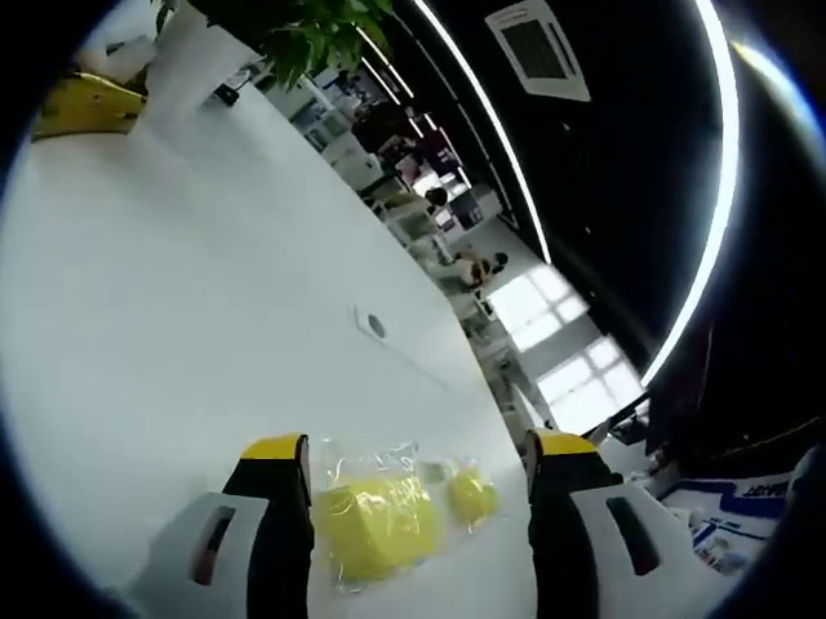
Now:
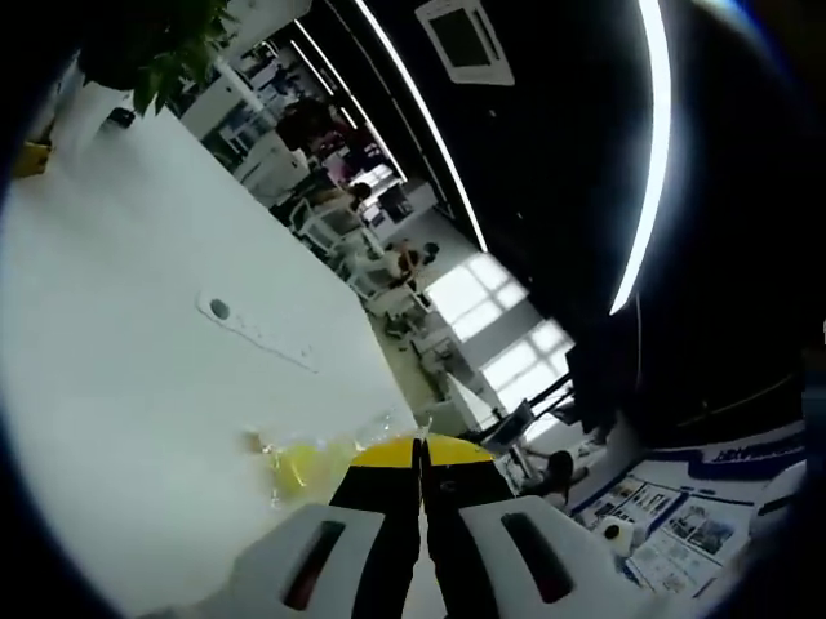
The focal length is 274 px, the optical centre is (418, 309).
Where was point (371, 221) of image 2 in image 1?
[441, 226]
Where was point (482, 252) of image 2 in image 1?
[545, 263]
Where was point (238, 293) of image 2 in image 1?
[380, 308]
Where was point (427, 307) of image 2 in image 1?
[490, 315]
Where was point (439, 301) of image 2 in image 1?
[500, 309]
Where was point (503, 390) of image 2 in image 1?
[556, 403]
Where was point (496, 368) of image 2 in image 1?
[551, 381]
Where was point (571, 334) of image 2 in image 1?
[627, 353]
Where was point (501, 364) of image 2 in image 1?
[557, 377]
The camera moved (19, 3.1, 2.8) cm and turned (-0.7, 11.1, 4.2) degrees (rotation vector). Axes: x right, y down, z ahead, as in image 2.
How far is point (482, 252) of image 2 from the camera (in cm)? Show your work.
In image 1: (545, 263)
Lens distortion: too large to triangulate
Depth by eye ≈ 610.8 cm
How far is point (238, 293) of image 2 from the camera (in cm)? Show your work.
In image 1: (380, 308)
Lens distortion: too large to triangulate
Depth by eye ≈ 44.1 cm
